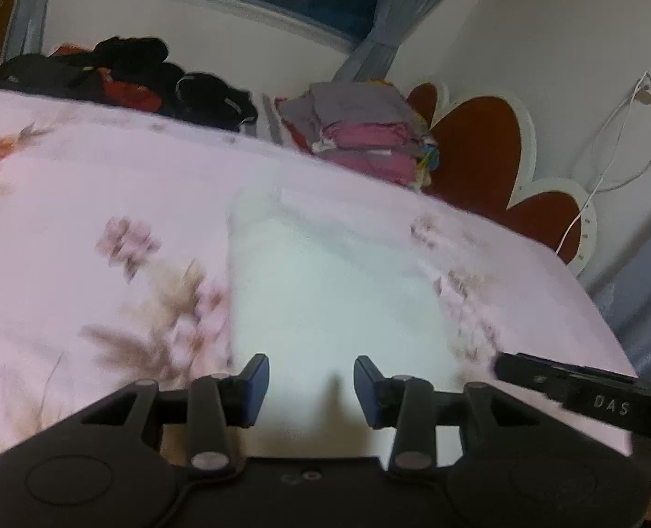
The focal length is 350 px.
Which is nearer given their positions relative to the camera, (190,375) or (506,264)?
(190,375)

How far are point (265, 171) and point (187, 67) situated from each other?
155.1 cm

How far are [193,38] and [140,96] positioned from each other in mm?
813

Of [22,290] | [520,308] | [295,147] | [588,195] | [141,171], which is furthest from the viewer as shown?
[295,147]

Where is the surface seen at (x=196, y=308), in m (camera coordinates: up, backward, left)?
(-0.031, -0.234, 0.092)

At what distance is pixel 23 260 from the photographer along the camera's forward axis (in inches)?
7.08

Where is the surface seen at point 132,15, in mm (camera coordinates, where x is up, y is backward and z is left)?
(1281, -1187, 952)

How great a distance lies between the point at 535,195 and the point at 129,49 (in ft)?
5.394

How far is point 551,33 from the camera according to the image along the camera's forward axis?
3.505ft

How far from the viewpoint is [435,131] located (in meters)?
1.616

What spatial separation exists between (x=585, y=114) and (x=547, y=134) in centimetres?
19.9

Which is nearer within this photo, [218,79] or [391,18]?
[218,79]

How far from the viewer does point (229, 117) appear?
43.44 inches

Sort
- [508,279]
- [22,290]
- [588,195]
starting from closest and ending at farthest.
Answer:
[22,290] < [508,279] < [588,195]

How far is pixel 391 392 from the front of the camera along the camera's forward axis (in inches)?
4.25

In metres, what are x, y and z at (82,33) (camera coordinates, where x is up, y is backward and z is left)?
(1.215, -1.123, 1.222)

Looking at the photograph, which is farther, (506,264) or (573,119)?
(573,119)

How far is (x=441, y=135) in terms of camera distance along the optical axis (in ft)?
5.152

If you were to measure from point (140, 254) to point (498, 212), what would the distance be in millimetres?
1316

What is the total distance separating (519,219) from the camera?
3.767ft

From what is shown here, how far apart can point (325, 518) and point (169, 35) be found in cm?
194.9

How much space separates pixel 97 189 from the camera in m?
0.262

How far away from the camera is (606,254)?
2.792 feet
